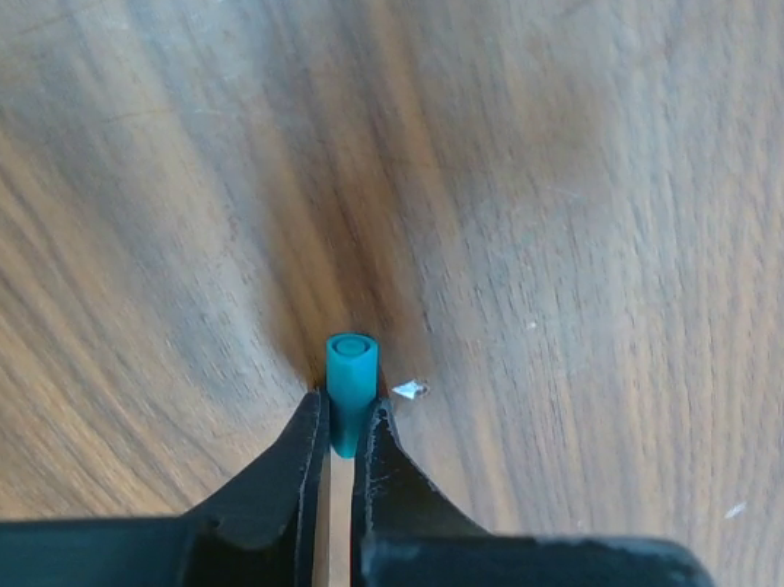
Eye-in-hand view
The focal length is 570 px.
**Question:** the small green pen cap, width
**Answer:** 1.2 cm.

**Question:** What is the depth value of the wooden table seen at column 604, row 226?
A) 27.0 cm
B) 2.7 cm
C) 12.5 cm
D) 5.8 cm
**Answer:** C

